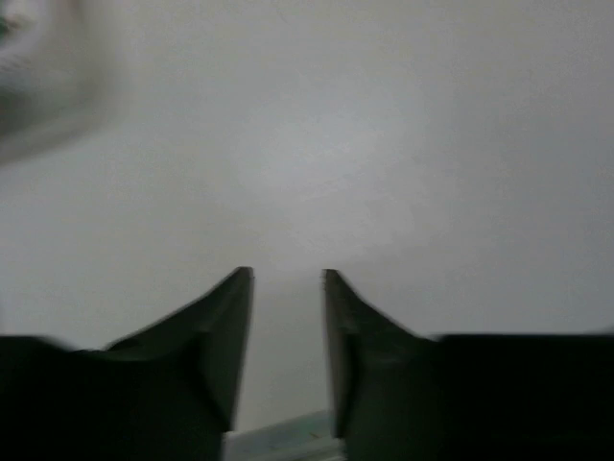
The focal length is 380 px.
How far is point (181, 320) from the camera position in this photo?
91 mm

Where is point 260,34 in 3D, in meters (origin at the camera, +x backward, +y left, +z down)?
(-0.381, 0.040, -0.204)

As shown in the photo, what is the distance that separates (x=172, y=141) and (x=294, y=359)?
0.815ft

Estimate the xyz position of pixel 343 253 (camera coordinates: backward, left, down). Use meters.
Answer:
(-0.359, -0.042, 0.018)

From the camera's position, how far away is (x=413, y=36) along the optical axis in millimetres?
366

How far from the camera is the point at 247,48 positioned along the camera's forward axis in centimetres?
38.2

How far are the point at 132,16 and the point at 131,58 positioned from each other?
0.04 metres

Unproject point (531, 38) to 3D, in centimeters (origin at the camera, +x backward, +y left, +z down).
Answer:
(-35.5, -22.1, -18.6)

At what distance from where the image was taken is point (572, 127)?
34.6cm

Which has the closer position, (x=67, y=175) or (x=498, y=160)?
(x=498, y=160)

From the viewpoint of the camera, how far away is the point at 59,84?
39.4 centimetres

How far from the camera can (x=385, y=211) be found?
1.174 ft

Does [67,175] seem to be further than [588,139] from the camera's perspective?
Yes

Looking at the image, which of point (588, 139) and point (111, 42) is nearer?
point (588, 139)

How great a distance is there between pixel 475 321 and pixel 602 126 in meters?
0.21

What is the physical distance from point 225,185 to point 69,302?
202mm

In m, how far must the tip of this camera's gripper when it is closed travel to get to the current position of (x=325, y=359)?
0.23

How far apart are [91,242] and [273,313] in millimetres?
202

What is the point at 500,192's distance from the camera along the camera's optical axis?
1.144 ft

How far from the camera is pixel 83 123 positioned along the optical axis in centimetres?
39.3

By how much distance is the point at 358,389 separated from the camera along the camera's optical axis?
0.07 m

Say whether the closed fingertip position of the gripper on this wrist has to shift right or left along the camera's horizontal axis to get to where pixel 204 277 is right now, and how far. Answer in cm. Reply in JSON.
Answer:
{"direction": "left", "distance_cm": 8.8}

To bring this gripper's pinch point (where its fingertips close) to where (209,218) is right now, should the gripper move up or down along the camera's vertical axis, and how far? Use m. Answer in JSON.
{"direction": "up", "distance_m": 0.032}

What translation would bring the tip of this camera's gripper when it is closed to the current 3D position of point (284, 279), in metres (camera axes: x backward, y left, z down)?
(-0.214, 0.009, 0.027)

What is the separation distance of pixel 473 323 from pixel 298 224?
186 millimetres
